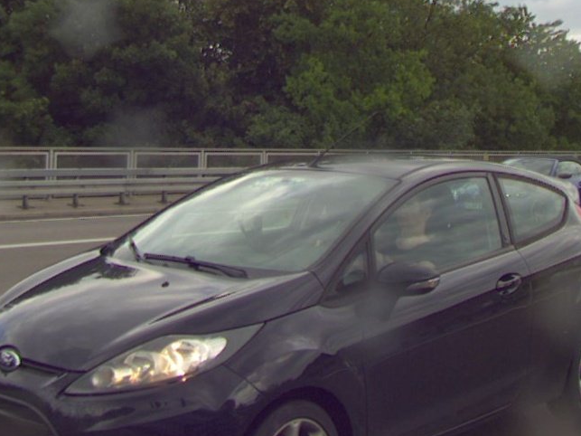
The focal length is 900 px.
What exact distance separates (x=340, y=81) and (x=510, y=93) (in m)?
8.81

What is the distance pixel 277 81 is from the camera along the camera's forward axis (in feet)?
137

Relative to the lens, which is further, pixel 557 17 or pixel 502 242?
pixel 557 17

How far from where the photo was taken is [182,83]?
1496 inches

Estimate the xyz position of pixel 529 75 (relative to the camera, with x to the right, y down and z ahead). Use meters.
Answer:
(12.20, -7.15, 47.91)

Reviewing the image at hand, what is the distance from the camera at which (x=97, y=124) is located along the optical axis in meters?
36.7

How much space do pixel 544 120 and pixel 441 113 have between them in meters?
8.02

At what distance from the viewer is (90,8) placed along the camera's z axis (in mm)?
38757

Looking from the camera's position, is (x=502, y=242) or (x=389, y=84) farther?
(x=389, y=84)

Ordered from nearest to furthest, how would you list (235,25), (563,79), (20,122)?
(20,122)
(235,25)
(563,79)

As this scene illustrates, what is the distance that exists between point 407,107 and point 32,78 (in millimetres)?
18777

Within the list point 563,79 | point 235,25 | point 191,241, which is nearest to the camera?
point 191,241

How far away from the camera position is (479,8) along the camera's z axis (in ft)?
148

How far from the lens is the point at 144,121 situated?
130 ft

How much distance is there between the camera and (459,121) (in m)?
36.1

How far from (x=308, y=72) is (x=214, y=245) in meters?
31.8

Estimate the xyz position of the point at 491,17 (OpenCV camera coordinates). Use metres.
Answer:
(9.86, -9.61, 45.41)

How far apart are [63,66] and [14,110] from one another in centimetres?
322

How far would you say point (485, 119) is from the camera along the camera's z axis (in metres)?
41.7

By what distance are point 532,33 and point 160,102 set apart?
69.0 feet

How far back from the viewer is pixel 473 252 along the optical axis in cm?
480

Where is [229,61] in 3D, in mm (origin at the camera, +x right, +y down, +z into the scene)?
(-2955, -7132, 42267)

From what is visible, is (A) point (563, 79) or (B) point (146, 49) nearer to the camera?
(B) point (146, 49)
